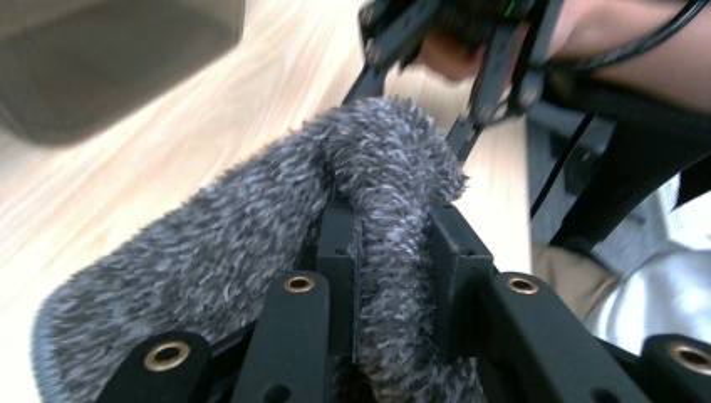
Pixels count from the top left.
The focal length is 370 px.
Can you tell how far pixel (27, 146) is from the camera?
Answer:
Approx. 22.5 cm.
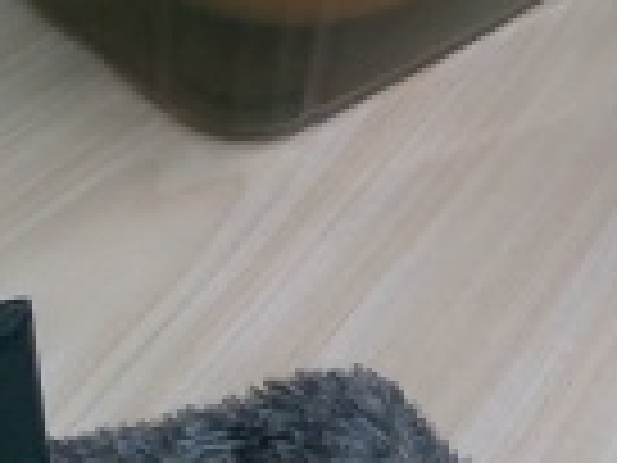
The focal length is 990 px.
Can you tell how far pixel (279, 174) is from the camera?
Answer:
Approx. 27.0 cm.
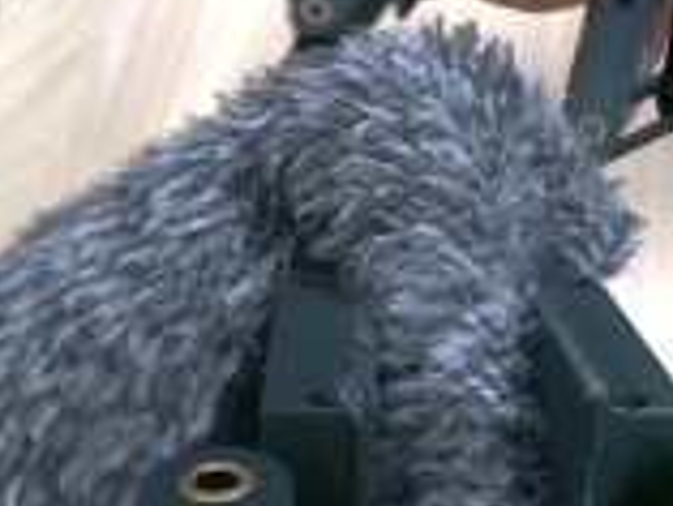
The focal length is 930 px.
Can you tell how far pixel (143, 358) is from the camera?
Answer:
Approx. 10.3 cm.
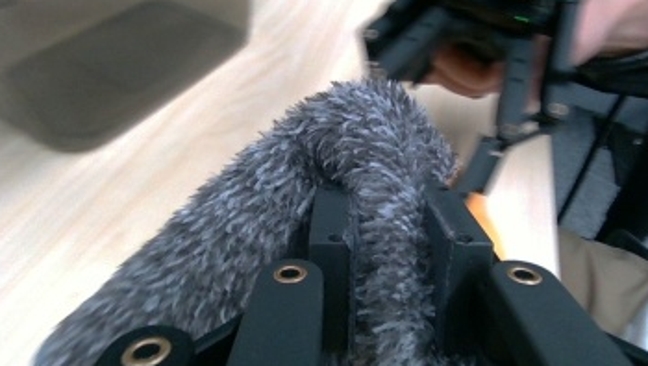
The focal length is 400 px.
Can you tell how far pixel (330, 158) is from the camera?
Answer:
Approx. 10.3 cm.
